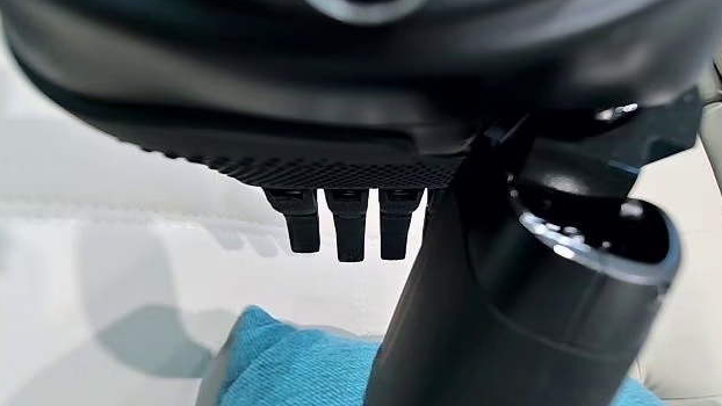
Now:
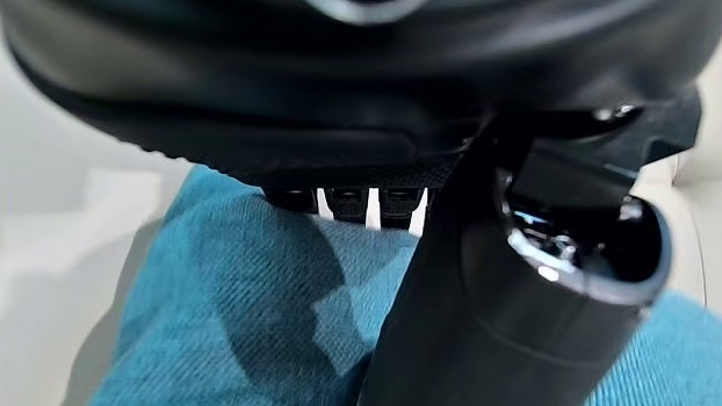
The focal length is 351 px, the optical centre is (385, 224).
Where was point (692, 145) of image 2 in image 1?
on the gripper
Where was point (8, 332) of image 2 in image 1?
out of view
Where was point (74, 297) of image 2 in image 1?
out of view
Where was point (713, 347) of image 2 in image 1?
hidden
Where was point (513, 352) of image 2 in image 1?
on the gripper
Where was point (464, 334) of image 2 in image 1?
on the gripper
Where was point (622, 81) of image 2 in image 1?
on the gripper
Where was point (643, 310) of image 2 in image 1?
on the gripper
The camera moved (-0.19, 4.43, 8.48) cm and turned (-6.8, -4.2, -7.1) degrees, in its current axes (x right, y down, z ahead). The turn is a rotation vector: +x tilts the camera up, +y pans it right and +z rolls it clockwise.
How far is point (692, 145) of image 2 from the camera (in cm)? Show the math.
Same point in image 1: it moves with the camera, so can't triangulate
Depth ~ 7.0 cm
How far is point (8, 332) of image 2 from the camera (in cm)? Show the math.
Same point in image 1: out of view, so can't triangulate
Depth ~ 13.9 cm
